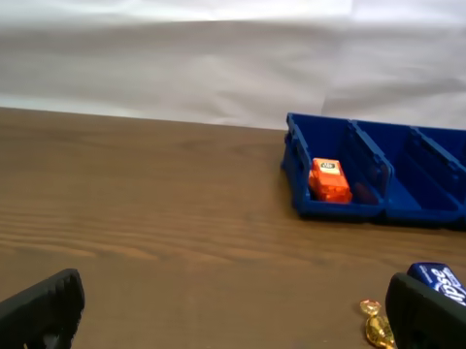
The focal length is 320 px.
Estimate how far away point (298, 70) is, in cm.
56.0
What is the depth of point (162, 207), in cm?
39.1
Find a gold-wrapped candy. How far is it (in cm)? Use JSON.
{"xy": [378, 331], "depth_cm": 26.3}
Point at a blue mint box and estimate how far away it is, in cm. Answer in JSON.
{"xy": [434, 274], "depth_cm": 30.0}
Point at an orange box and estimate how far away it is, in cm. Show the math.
Location: (328, 184)
Edges: (308, 178), (347, 182)
Apparent size = √((347 - 308)² + (182 - 178)²) = 39 px
Real size ≈ 4.7 cm
Depth = focal length × real size / apparent size = 320 × 4.7 / 39 = 38.6 cm
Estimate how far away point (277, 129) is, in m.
0.62
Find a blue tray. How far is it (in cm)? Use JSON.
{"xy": [430, 175], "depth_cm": 42.8}
